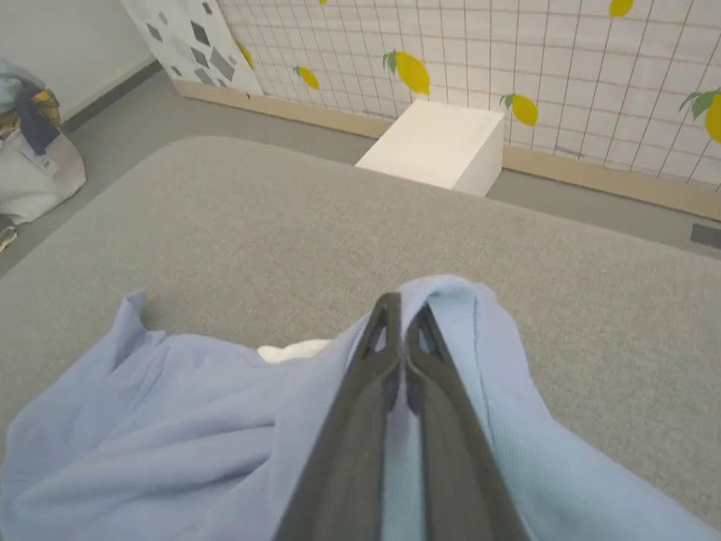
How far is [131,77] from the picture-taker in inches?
67.85

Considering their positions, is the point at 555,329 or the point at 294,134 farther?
the point at 294,134

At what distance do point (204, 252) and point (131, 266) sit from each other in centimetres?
8.4

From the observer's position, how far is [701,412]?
7.54 inches

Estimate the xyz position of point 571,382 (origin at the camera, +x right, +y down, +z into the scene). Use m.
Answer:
(0.130, 0.069, 0.218)

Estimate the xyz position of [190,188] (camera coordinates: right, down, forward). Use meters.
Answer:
(-0.201, -0.097, 0.454)

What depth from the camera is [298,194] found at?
0.40 meters

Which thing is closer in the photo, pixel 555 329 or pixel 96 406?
pixel 555 329

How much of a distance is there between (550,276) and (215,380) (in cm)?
24.9

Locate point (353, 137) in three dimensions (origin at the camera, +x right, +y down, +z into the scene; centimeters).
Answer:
(-1.8, -38.6, 107.8)

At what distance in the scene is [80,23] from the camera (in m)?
1.51

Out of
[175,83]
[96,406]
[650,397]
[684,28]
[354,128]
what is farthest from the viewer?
[175,83]

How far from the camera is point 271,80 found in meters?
1.12

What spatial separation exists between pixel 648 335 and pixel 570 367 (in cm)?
5.8

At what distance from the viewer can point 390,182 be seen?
38.3cm

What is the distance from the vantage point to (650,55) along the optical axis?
525 millimetres

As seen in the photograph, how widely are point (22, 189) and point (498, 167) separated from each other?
1431mm

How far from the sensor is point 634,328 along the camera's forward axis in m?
0.23

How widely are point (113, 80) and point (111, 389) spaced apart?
1.93m

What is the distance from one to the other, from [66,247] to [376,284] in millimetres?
392

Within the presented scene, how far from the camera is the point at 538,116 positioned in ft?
2.33

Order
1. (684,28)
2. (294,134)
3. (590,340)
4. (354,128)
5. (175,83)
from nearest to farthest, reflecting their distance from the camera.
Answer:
(590,340)
(684,28)
(354,128)
(294,134)
(175,83)

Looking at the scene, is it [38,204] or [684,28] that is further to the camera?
[38,204]
